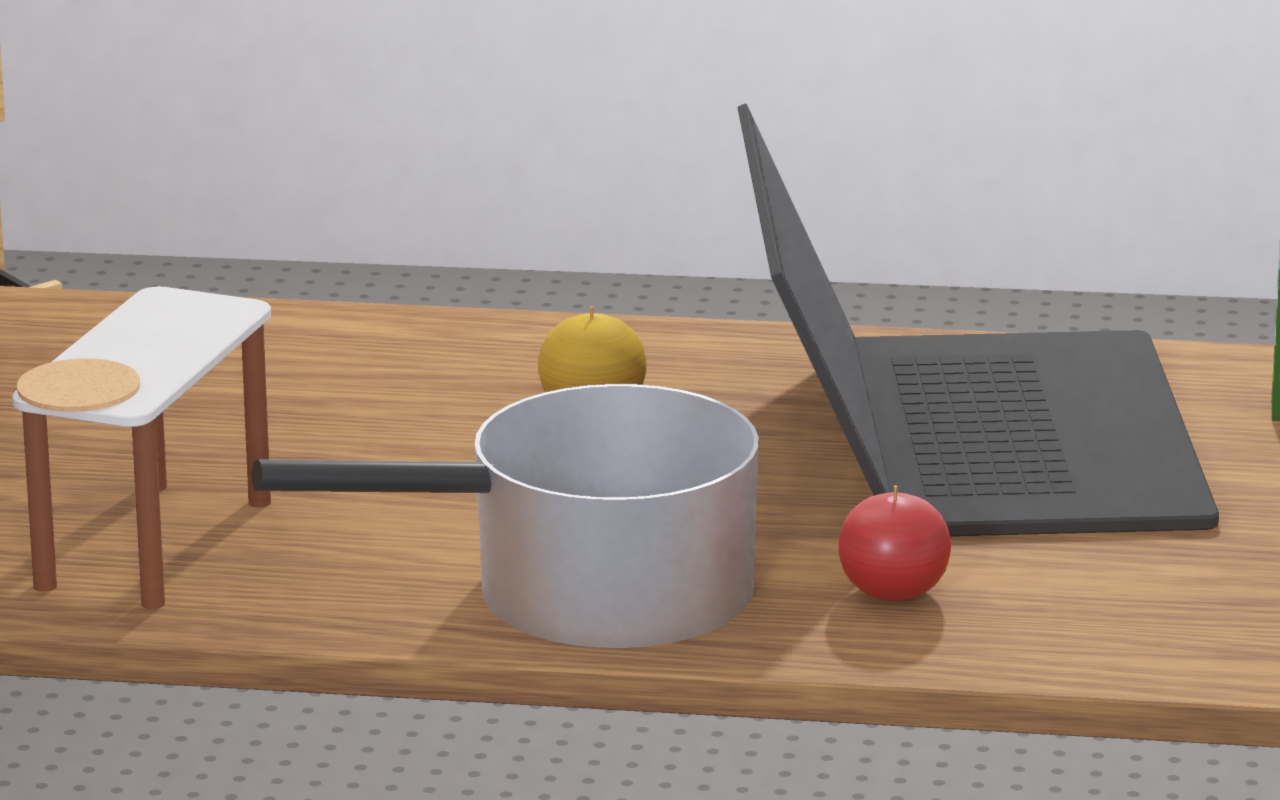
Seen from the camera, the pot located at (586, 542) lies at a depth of three hundred seventeen centimetres.
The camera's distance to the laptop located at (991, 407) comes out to three hundred fifty-five centimetres.
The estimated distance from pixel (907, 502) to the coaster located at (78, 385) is fifty-nine centimetres.
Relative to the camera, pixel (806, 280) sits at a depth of three hundred forty-five centimetres.
